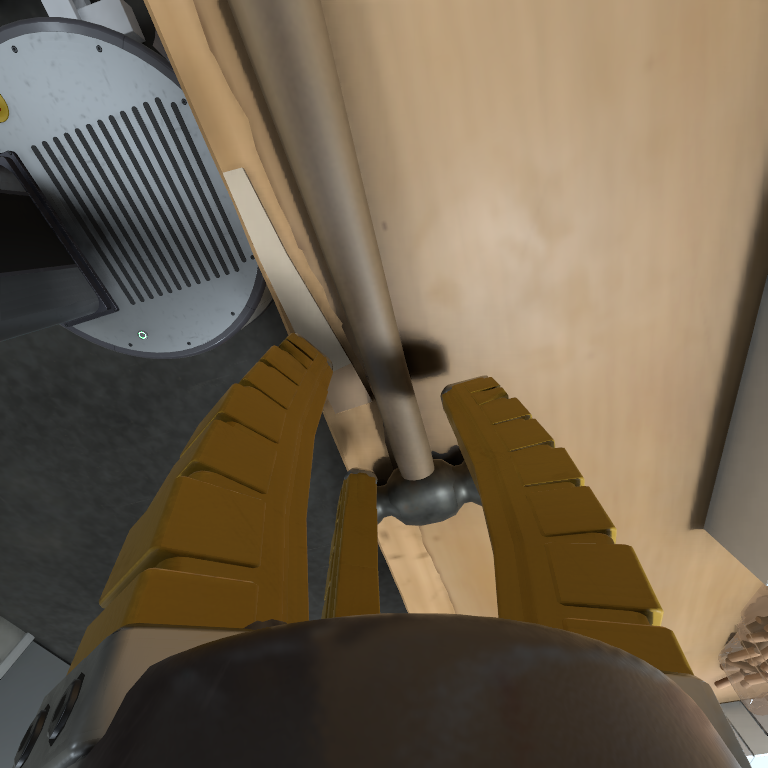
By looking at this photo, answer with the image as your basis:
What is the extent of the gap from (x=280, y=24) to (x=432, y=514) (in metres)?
0.195

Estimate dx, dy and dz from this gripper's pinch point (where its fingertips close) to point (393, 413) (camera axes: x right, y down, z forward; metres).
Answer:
(0.007, -0.003, 0.013)

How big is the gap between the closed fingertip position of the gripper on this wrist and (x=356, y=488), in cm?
3.1

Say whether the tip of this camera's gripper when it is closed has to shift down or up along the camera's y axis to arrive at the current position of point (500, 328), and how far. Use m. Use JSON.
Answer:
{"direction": "up", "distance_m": 0.043}

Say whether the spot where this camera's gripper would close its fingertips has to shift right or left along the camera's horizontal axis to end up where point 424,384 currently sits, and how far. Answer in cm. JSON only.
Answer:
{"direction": "right", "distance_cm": 2.4}

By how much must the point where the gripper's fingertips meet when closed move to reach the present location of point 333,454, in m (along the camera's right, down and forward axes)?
(-0.186, 0.247, 1.039)

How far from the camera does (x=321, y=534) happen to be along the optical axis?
1.364 m

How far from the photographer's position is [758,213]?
5.21 inches

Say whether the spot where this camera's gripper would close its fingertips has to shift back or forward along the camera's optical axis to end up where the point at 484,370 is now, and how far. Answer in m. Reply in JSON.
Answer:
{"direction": "forward", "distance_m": 0.026}

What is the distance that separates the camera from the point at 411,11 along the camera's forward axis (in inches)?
4.05

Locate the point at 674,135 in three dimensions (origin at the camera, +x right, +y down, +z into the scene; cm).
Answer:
(11.1, -9.5, 12.0)

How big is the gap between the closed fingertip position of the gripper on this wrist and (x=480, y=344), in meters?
0.065

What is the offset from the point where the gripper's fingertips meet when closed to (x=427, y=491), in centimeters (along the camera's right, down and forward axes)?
(2.5, 3.9, 2.8)

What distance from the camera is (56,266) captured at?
1.896 feet

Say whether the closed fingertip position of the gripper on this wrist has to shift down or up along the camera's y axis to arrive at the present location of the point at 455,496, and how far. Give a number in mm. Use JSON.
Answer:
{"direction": "down", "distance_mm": 42}

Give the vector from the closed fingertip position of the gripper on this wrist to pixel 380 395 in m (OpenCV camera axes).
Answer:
(0.001, -0.011, 0.010)

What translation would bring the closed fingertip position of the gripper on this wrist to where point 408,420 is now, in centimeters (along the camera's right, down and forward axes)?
(1.4, 0.1, 1.5)

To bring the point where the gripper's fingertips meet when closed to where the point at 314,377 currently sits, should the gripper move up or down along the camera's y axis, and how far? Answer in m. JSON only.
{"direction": "up", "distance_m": 0.019}
